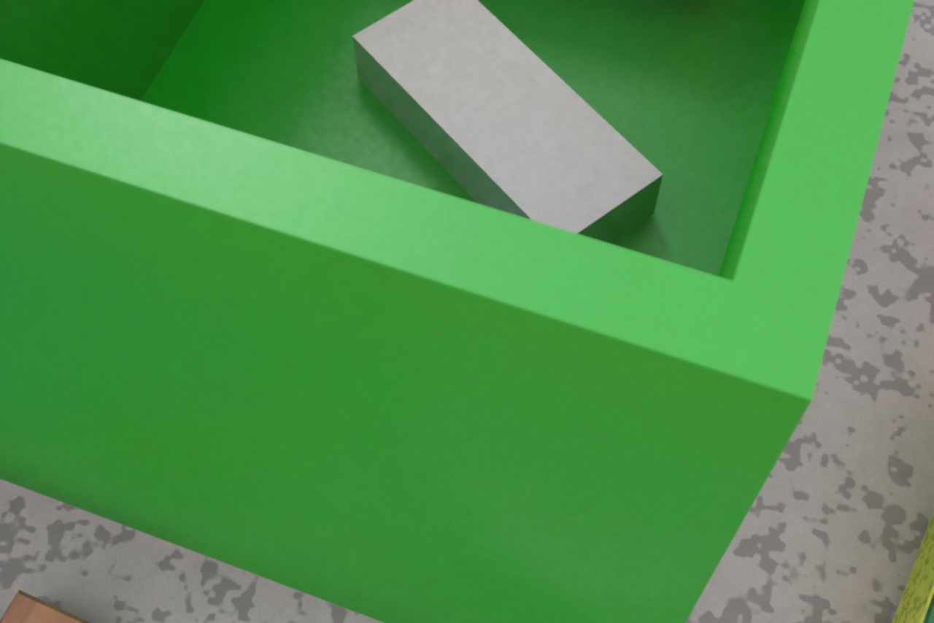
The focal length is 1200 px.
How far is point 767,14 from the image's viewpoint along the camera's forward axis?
1.229ft

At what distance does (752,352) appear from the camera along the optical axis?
0.130 m

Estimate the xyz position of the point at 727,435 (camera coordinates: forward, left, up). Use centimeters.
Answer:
(14.1, -3.0, -1.5)

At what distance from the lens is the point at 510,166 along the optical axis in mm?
324

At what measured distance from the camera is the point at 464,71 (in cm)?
34.1

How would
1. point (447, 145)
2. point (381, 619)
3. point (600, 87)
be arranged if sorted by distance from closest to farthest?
point (381, 619), point (447, 145), point (600, 87)

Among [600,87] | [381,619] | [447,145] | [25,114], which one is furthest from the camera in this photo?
[600,87]

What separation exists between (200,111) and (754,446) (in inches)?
10.09

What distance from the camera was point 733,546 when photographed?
0.294 metres

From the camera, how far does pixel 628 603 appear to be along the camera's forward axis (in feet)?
0.679

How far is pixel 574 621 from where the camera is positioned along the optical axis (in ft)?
0.747

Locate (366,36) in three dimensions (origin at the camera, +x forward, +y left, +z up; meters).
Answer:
(0.347, 0.029, 0.079)

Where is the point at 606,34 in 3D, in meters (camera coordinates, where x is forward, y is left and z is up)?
(0.371, -0.043, 0.085)

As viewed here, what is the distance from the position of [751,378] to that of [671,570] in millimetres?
66

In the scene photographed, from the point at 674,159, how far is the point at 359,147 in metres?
0.091

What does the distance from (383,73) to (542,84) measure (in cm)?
4.6

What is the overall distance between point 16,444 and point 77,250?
4.77 inches

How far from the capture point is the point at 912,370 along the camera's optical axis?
0.317 meters

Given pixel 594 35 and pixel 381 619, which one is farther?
pixel 594 35

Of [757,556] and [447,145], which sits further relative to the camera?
[447,145]

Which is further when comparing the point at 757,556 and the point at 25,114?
the point at 757,556

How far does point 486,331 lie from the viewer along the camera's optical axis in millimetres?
140

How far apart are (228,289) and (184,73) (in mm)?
226
